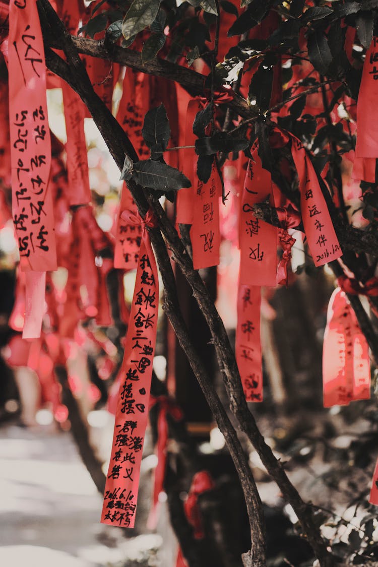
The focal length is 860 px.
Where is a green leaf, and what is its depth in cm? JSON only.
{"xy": [159, 176], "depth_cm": 101.7}
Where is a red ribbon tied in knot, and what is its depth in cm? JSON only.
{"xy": [162, 448], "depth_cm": 158.9}
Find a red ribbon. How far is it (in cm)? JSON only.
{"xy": [132, 388], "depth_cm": 112.7}
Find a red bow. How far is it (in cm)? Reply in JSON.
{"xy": [192, 501], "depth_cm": 156.5}
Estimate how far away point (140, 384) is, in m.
1.126
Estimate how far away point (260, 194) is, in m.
1.116
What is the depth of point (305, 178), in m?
1.108
